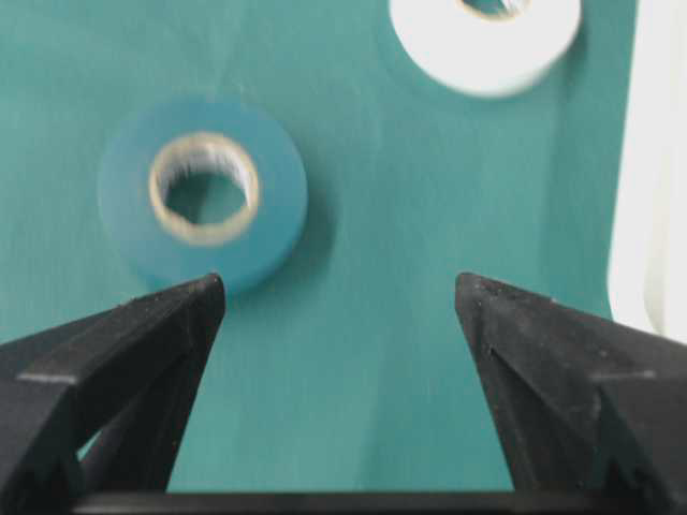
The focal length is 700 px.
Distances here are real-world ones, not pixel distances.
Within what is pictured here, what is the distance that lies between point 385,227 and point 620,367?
179mm

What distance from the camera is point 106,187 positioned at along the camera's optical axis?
0.238 meters

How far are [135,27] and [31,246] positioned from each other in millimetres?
99

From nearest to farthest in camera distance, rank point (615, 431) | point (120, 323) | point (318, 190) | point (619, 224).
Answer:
point (615, 431) → point (120, 323) → point (619, 224) → point (318, 190)

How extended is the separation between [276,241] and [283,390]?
2.04 inches

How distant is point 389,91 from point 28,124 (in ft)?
0.461

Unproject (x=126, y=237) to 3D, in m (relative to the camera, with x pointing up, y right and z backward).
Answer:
(0.010, -0.071, -0.233)

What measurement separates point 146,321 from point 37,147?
0.172 m

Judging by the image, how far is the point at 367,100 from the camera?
28.4 cm

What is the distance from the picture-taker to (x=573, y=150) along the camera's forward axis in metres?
0.290

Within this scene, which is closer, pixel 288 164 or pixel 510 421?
pixel 510 421

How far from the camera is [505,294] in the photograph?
0.131m

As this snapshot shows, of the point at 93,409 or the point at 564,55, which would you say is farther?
the point at 564,55

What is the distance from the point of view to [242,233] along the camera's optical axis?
0.786 feet

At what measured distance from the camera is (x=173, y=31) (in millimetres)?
282

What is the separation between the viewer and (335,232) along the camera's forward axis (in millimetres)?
264

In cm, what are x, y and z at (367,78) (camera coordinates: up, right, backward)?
(7.8, 1.2, -28.7)

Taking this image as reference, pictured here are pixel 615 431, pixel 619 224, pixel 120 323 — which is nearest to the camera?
pixel 615 431

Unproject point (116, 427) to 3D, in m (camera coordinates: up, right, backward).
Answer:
(-0.028, -0.039, -0.124)

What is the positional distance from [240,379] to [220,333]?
0.71 inches

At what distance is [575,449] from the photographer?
118mm

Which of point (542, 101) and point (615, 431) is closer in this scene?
point (615, 431)

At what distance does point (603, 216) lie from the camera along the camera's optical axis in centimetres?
28.2
